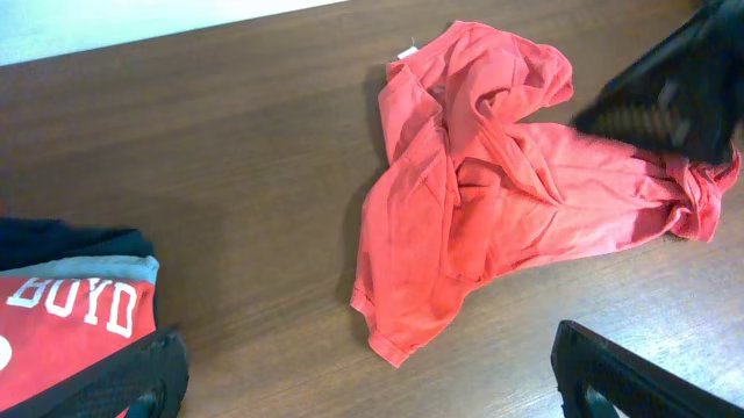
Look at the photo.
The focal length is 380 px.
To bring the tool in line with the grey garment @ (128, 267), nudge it left.
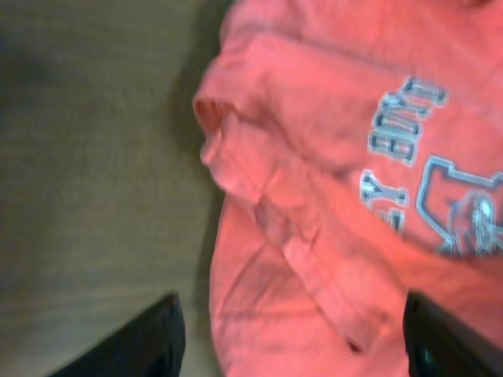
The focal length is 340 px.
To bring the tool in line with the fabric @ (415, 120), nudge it right.
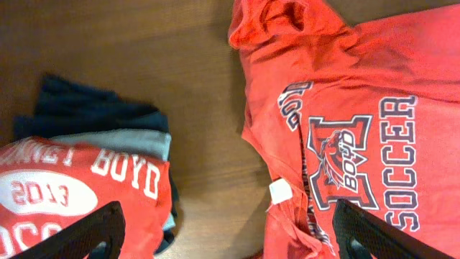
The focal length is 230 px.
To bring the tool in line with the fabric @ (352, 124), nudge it right.
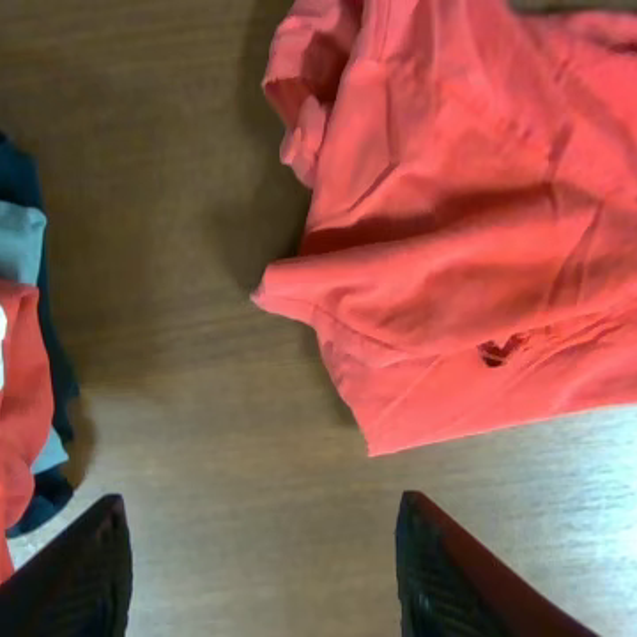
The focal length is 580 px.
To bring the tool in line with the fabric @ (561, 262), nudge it right.
